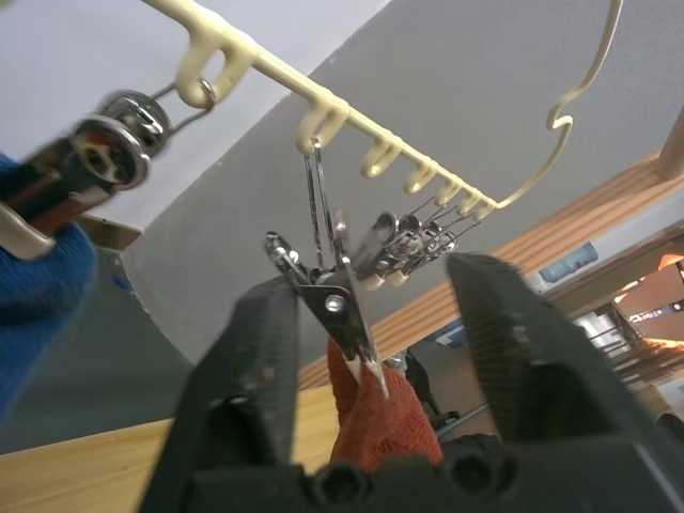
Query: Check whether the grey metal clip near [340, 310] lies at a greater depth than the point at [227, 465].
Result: yes
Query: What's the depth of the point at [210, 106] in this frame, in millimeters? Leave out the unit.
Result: 111
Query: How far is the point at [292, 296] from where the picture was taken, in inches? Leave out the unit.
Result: 4.0
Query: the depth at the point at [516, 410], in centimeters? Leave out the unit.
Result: 7.4
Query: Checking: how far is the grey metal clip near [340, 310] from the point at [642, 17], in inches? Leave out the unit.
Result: 26.7
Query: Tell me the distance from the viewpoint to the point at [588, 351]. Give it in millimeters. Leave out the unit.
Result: 73
